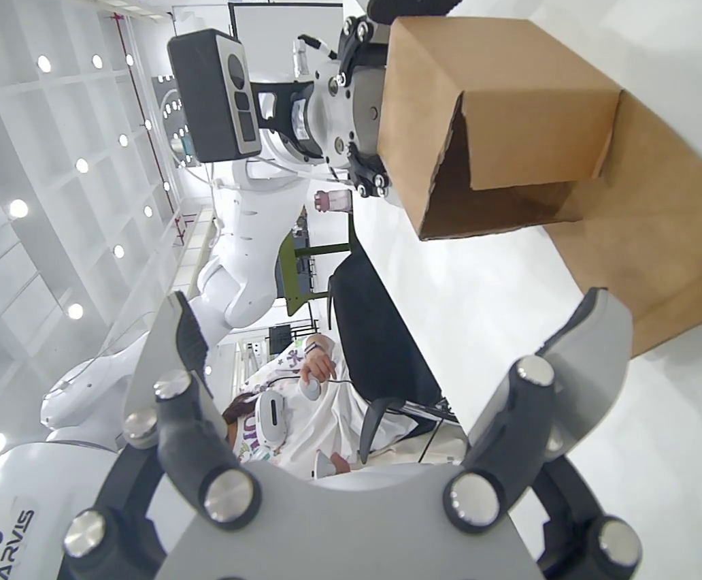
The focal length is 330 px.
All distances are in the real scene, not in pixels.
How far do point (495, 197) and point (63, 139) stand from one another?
6454 mm

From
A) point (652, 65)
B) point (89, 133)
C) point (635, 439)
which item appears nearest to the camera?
point (652, 65)

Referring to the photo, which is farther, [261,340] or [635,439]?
[261,340]

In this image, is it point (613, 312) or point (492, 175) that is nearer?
point (613, 312)

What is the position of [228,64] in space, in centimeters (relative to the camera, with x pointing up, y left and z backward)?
(12.6, 6.9, -17.2)

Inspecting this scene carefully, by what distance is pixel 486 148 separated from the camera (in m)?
0.119

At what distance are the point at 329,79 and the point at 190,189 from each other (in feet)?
25.143

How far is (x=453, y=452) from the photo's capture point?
2.741 feet

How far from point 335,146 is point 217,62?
8.6 centimetres

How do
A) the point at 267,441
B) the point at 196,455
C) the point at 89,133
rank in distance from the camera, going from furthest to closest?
1. the point at 89,133
2. the point at 267,441
3. the point at 196,455

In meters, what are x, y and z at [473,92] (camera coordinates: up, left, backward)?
(0.070, -0.043, -0.106)

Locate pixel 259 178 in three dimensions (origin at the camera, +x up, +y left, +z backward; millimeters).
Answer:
(113, 93, -323)

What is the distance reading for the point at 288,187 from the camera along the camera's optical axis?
13.91 inches

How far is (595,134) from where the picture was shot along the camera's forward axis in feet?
0.408

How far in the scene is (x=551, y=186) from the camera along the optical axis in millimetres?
161

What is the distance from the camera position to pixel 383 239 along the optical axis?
1.721 feet

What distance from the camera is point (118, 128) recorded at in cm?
560.6

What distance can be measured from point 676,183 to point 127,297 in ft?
22.311

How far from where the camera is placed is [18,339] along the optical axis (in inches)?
154.27

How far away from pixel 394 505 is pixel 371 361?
29.99 inches

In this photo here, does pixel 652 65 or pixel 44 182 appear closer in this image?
pixel 652 65

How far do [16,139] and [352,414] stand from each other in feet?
18.376

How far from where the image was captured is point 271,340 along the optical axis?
5443mm
